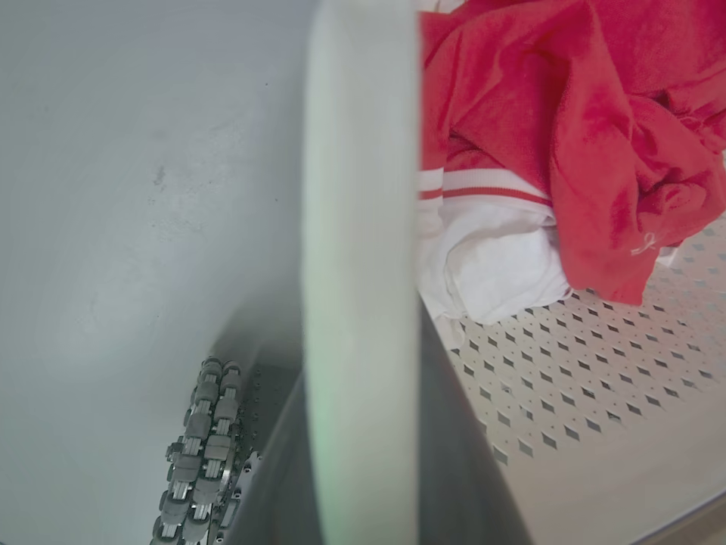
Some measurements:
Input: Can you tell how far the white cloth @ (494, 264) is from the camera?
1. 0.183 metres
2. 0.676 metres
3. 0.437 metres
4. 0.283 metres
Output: 1
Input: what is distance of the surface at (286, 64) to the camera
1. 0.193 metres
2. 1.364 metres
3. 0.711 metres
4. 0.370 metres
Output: 4
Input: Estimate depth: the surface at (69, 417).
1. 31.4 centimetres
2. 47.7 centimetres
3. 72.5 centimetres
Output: 2
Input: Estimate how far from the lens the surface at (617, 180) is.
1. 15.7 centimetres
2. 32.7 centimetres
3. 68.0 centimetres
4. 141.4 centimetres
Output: 1
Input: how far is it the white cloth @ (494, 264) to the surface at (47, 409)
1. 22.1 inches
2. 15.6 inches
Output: 1
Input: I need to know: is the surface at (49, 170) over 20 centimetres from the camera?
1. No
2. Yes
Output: 2
